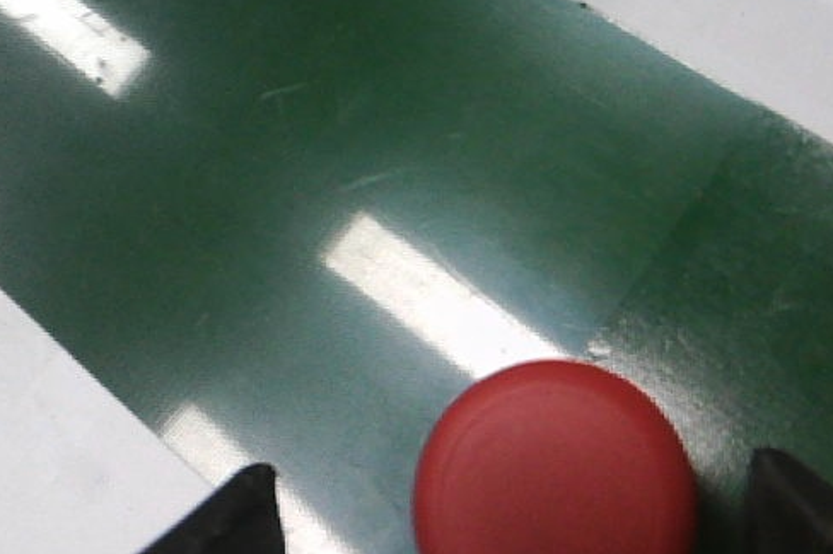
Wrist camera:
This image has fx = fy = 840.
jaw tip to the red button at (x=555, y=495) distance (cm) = 1.1
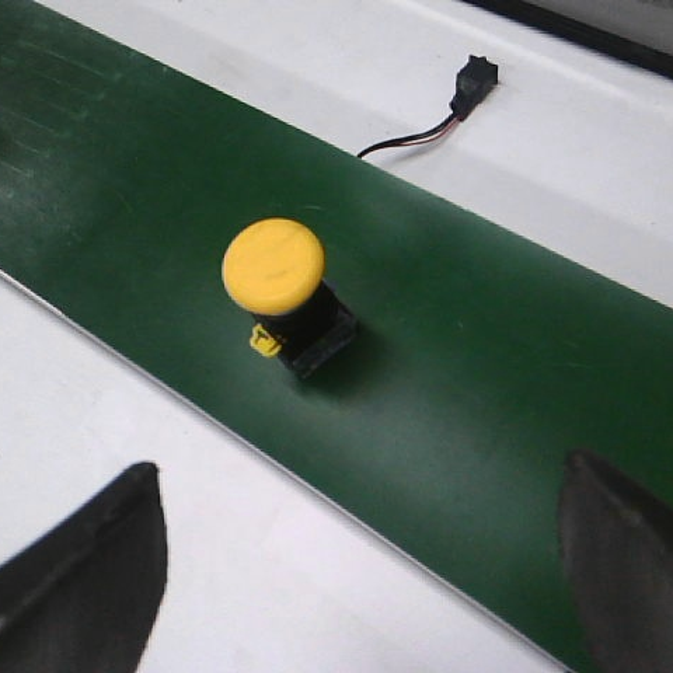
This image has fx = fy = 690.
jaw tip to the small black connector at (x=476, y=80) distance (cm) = 37.0
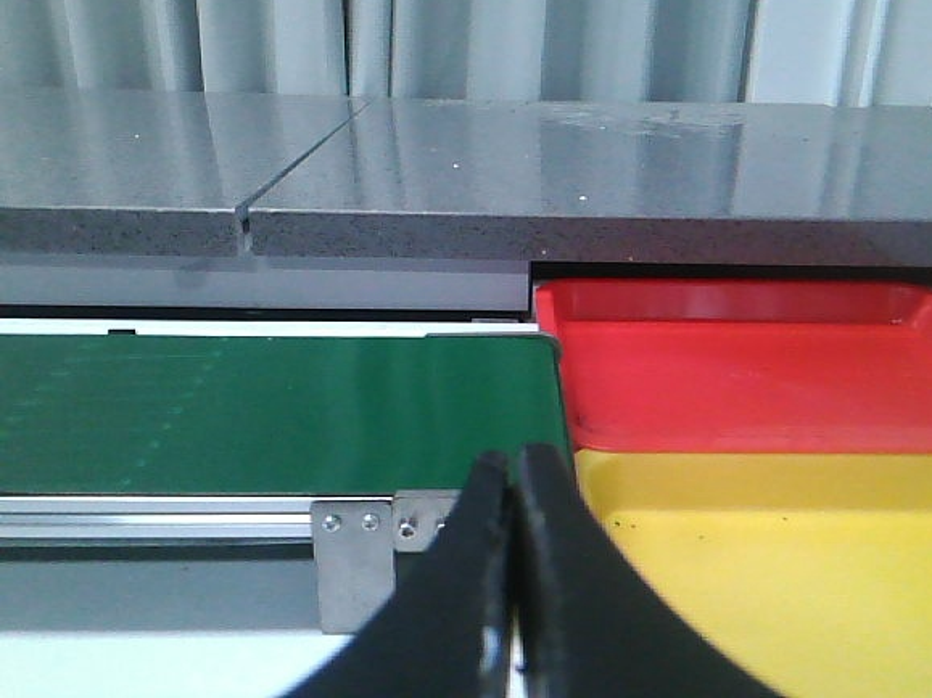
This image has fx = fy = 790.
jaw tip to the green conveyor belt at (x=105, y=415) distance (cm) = 32.7
